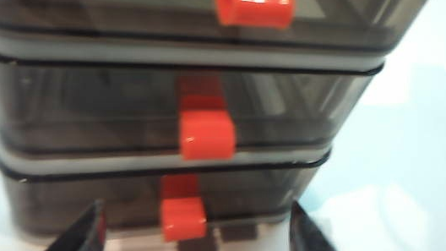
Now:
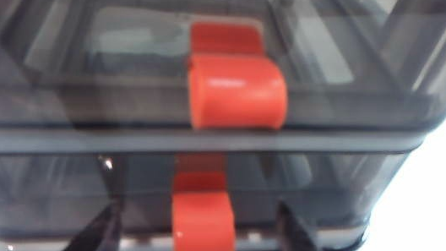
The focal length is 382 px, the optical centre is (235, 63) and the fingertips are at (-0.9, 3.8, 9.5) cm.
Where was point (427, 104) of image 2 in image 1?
[386, 33]
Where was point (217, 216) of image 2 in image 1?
[220, 124]
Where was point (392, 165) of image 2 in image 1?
[359, 87]
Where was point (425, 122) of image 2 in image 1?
[384, 47]
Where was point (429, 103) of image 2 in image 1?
[387, 32]
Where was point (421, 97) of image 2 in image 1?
[380, 28]
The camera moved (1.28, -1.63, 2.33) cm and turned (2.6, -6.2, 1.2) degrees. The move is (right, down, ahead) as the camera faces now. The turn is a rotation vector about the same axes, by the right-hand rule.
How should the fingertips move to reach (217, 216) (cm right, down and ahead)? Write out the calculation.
Same point in image 1: (220, 124)
Lens distortion: small
Corrected for the turn = (220, 124) rotated by (-2.6, 6.2, -1.2) degrees = (263, 142)
Disparity in y = 142 - 216 = -74 px
Pixels from centre = 142 - 63 = 79 px
Depth = (focal length * move down - pixels from centre * move ahead) / disparity = (382 * (-1.63) - 79 * 2.33) / (-74) = (-622.66 - 184.07) / (-74) = -806.73 / (-74) = 10.9 cm
Right of the camera = (x - centre x) * depth / focal length = (217 - 235) * 10.9 / 382 = -0.5 cm
Down from the camera = (y - centre y) * depth / focal length = (216 - 63) * 10.9 / 382 = 4.4 cm
From the fingertips = (right, down, depth) - fingertips = (-0.5, 4.4, 10.9) - (-0.9, 3.8, 9.5) = (0.4, 0.6, 1.4) cm
Would closing now pinch that exact spot? maybe
